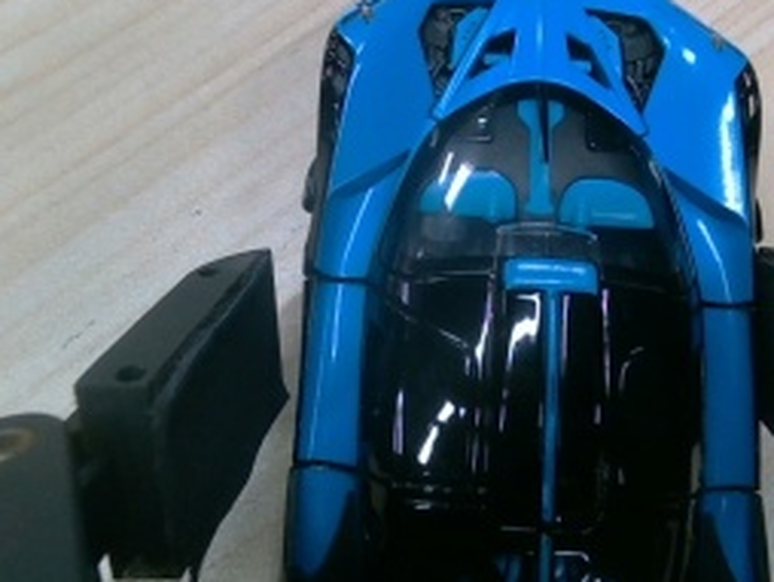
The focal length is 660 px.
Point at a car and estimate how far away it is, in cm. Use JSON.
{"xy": [522, 476], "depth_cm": 7.3}
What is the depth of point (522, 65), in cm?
8.2
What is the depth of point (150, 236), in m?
0.116
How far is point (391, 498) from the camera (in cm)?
7.4
